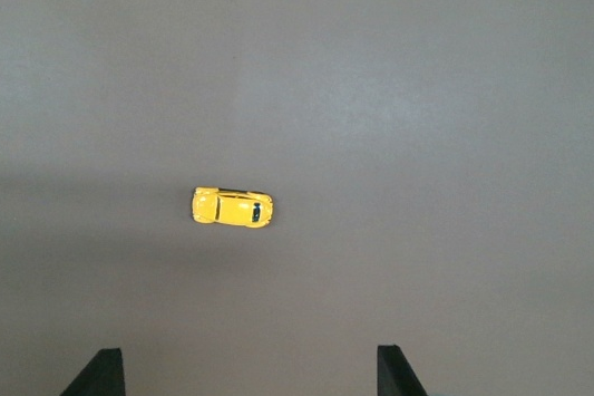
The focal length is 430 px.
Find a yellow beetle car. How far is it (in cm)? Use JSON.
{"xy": [234, 208], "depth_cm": 54.9}
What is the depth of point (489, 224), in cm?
58.7
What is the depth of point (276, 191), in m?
0.586
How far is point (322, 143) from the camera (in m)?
0.577
